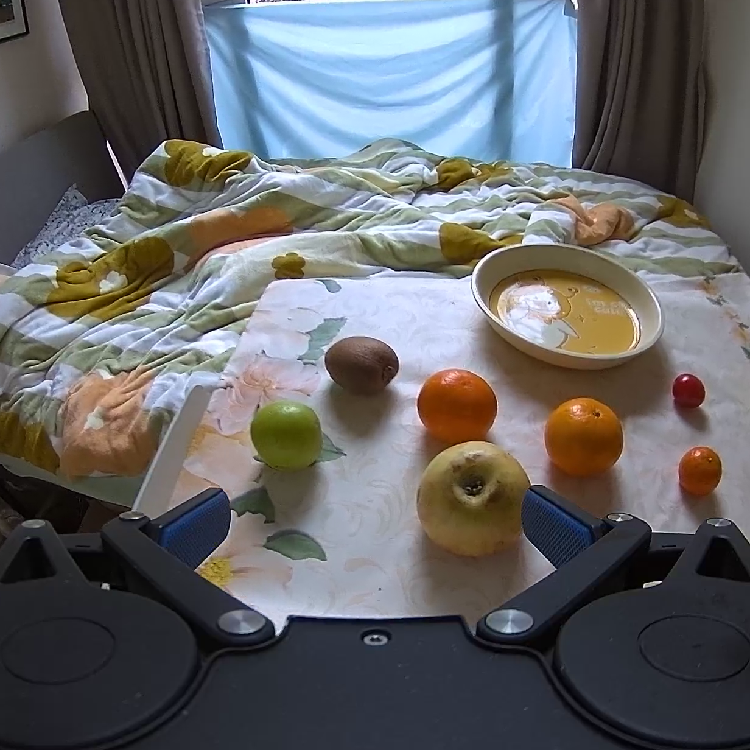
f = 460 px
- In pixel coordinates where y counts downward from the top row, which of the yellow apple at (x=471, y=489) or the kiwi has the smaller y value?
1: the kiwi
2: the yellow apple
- 1
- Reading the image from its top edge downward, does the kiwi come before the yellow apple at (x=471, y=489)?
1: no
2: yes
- 2
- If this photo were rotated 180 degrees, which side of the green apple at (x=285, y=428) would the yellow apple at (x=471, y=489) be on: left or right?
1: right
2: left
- 2
